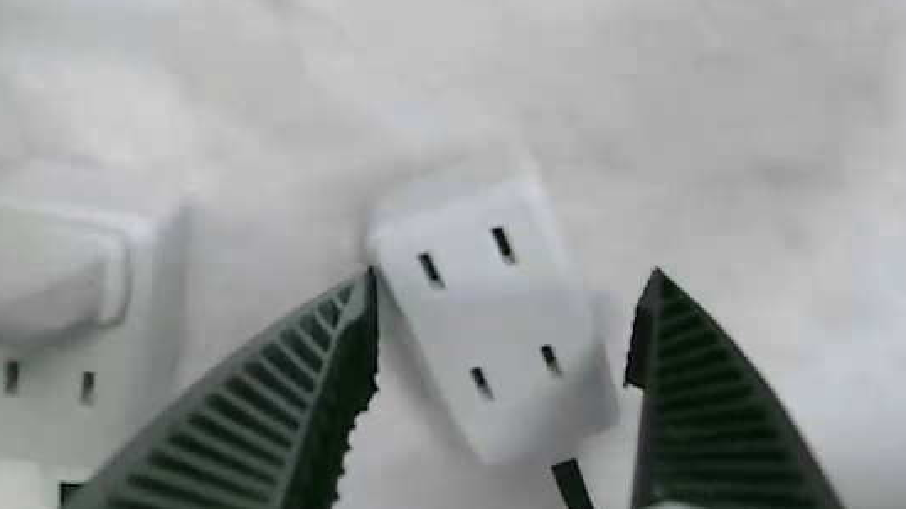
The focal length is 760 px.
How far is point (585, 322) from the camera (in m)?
0.124
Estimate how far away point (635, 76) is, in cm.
11.9
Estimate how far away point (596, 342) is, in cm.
12.6
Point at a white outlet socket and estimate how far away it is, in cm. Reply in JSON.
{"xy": [63, 403], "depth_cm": 12.4}
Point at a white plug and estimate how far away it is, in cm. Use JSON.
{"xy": [467, 248], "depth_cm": 12.0}
